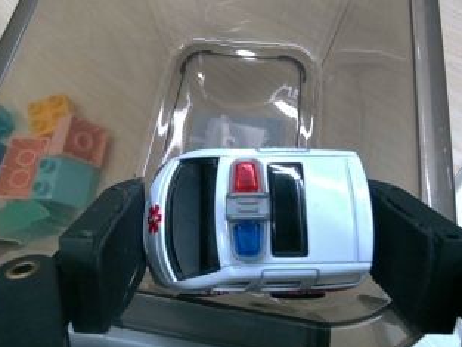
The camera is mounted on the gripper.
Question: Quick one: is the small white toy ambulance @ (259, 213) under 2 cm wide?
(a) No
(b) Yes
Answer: a

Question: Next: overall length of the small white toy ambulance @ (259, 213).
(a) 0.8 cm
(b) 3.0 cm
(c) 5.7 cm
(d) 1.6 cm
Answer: c

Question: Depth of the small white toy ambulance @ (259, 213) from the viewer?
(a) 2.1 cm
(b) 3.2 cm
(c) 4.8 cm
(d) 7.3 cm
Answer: d

